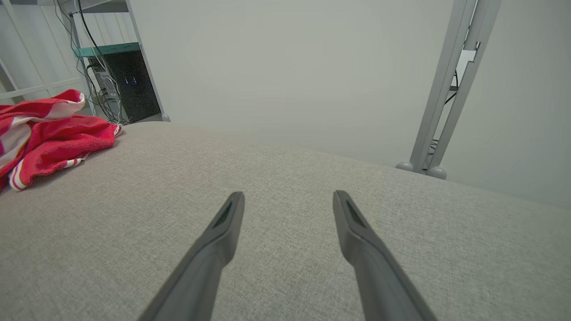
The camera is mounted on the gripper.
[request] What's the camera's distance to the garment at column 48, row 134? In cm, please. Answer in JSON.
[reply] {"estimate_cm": 30.3}
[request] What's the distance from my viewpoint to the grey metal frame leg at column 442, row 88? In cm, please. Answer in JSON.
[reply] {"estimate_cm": 44.2}
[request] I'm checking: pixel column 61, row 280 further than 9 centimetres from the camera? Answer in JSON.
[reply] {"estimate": true}
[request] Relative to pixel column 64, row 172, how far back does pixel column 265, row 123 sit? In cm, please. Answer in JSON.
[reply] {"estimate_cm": 41.1}
